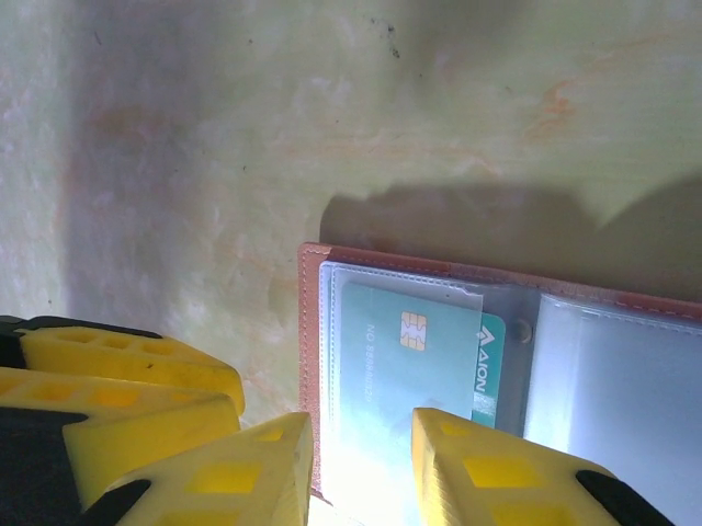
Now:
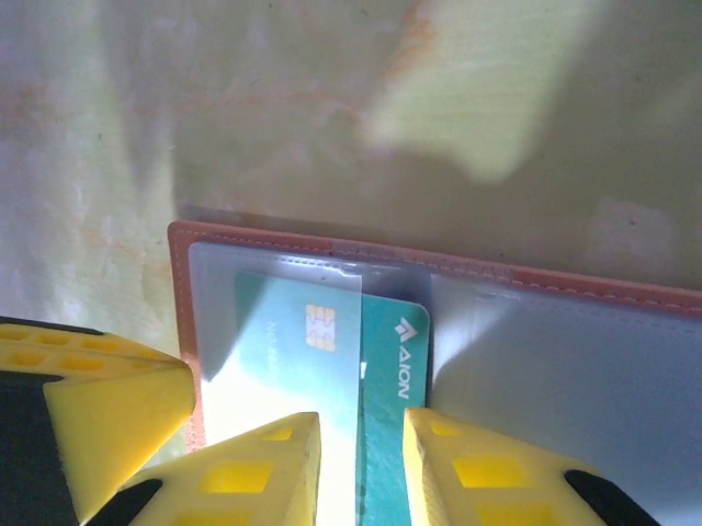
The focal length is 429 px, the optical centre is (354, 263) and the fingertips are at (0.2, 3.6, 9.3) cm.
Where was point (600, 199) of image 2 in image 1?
out of view
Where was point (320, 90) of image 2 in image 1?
[461, 147]
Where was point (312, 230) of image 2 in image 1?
[439, 257]
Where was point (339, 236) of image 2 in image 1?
[462, 261]
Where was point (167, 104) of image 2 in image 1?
[313, 147]
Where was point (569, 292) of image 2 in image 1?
[669, 314]
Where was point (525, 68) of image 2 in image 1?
[653, 145]
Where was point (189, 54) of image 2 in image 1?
[339, 108]
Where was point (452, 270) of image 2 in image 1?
[561, 292]
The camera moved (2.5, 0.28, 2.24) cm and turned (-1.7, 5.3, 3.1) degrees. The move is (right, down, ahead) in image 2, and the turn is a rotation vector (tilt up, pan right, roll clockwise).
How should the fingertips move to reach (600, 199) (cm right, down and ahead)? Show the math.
Match in image 1: out of view, so can't triangulate
Depth ≈ 7.6 cm
Right of the camera = (x - centre x) * depth / focal length = (600 - 354) * 7.6 / 429 = 4.4 cm
Down from the camera = (y - centre y) * depth / focal length = (199 - 263) * 7.6 / 429 = -1.1 cm
From the fingertips = (right, down, depth) - fingertips = (4.4, -1.1, 7.6) - (0.2, 3.6, 9.3) = (4.2, -4.7, -1.7) cm
Is that point where the fingertips would close? no
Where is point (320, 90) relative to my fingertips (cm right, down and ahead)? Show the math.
Match in image 1: (461, 147)
Lens distortion: small
Without the rotation = (461, 147) rotated by (1.7, -5.3, -3.1) degrees = (414, 131)
Disparity in x = 414 - 320 = 94 px
Pixels from centre = 414 - 354 = 60 px
Depth = (focal length * move right - pixels from centre * move ahead) / disparity = (429 * 2.5 - 60 * 2.24) / 94 = (1072.5 - 134.4) / 94 = 938.1 / 94 = 10.0 cm
Right of the camera = (x - centre x) * depth / focal length = (320 - 354) * 10.0 / 429 = -0.8 cm
Down from the camera = (y - centre y) * depth / focal length = (90 - 263) * 10.0 / 429 = -4.0 cm
From the fingertips = (right, down, depth) - fingertips = (-0.8, -4.0, 10.0) - (0.2, 3.6, 9.3) = (-1.0, -7.6, 0.7) cm
Is that point where the fingertips would close? no
